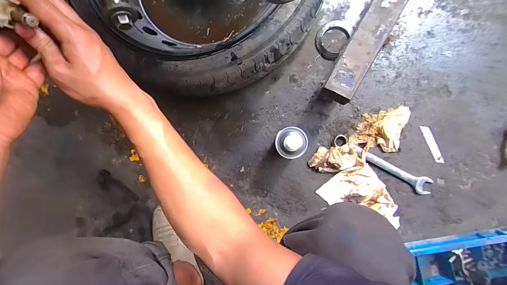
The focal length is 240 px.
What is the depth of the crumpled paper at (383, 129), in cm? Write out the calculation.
Endpoints: (349, 143), (409, 108)
Physical size ≈ 17.3 cm
Size in the image = sqrt((409 - 349)^2 + (143 - 108)^2) = 69 px
Distance from the camera = focal length * physical size / size in the image = 240 * 17.3 / 69 = 60.2 cm
